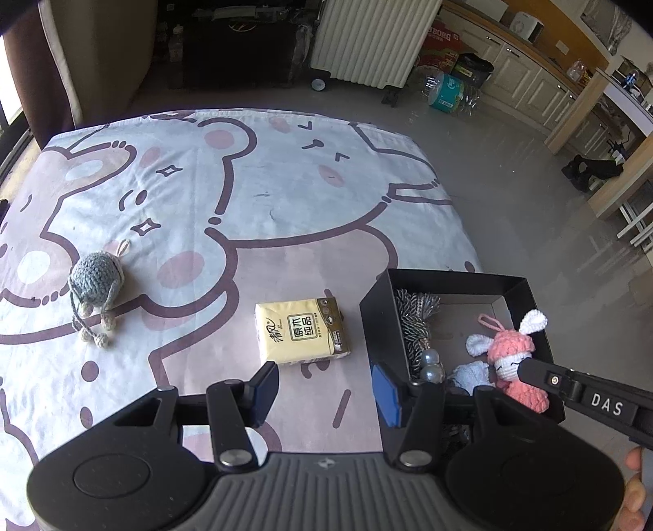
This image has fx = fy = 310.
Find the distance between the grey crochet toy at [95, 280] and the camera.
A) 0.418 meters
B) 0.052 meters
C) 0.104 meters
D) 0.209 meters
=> D
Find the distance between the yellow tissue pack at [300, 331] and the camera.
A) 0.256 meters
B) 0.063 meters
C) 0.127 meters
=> A
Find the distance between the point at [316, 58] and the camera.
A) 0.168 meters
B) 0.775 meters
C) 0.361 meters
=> B
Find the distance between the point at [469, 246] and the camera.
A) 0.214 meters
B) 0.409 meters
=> B
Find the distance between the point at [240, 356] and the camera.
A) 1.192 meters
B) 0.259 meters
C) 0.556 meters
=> B
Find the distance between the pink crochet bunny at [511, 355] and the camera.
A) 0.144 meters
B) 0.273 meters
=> B
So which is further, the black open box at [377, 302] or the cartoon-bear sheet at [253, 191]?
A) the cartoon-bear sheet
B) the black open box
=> A
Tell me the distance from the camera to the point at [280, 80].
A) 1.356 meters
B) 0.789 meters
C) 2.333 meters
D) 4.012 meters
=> B
